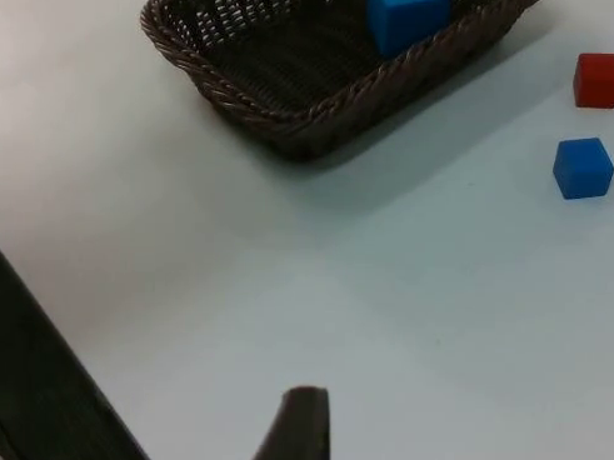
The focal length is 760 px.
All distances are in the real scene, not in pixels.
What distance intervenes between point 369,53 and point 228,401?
0.323 m

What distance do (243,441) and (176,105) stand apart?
295 mm

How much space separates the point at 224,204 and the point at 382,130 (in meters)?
0.136

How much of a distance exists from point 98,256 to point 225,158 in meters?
0.120

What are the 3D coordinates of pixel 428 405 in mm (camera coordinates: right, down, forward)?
(68, 98, 424)

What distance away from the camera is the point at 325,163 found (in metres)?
0.556

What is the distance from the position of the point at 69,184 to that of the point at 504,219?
307mm

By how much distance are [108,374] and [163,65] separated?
0.294 metres

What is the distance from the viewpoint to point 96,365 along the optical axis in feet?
1.478

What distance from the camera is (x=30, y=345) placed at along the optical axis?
139.7 cm

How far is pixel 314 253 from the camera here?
0.500 m

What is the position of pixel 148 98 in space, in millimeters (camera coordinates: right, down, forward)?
(-127, -106, 612)

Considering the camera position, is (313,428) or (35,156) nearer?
(313,428)

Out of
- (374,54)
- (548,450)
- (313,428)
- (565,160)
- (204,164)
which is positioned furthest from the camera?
(374,54)

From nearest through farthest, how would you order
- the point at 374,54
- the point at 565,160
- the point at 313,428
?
the point at 313,428 → the point at 565,160 → the point at 374,54

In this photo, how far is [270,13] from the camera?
63.8cm

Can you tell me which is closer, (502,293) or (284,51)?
(502,293)

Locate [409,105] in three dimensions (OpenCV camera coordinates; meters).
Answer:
(0.080, -0.097, 0.594)

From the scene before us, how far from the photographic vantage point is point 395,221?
1.691 feet

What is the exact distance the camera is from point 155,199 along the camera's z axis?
53.8 cm

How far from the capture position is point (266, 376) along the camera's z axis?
441 millimetres

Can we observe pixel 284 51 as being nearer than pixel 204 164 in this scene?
No

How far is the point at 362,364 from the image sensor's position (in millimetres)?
443
